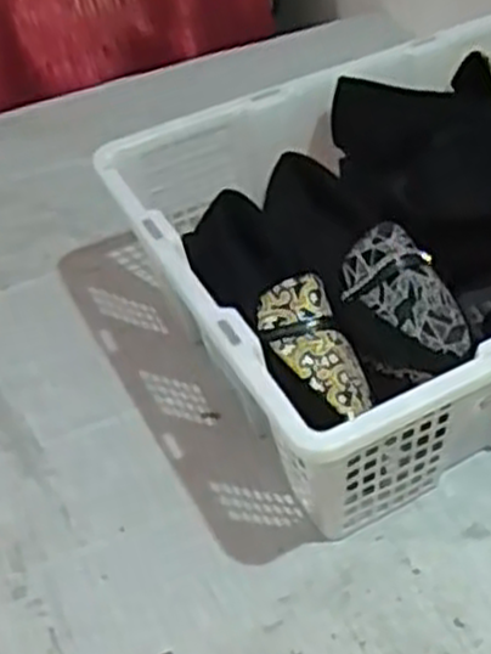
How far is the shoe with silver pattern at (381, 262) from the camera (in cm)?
73.6
